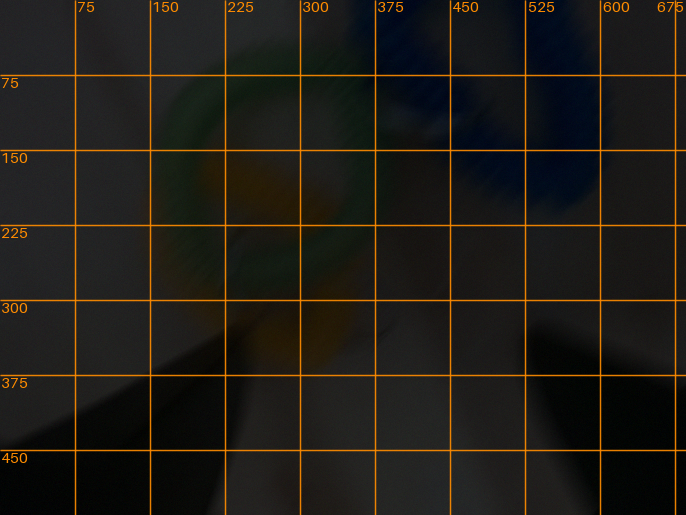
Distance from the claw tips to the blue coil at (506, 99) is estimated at 2.3 in.
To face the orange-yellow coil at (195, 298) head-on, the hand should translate 1.7 in to the left and 0.5 in up.
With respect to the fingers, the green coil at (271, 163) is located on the left.
